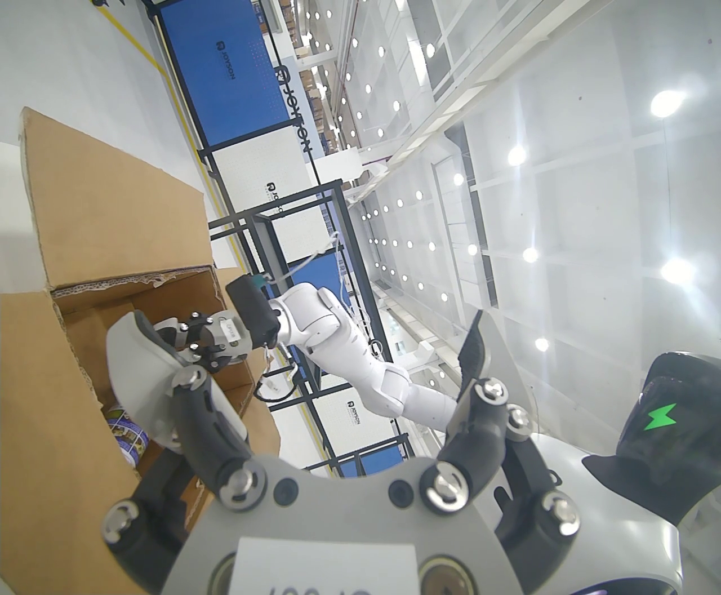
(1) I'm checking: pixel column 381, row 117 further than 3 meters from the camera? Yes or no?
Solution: Yes.
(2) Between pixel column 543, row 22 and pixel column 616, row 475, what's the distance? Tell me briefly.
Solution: Roughly 4.96 meters.
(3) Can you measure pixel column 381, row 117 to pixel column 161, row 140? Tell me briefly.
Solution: It comes to 5.94 meters.
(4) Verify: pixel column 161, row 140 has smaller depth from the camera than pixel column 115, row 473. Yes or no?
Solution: No.
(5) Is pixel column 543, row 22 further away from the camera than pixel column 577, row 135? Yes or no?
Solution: No.
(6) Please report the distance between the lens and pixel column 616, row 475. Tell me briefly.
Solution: Close to 0.38 meters.
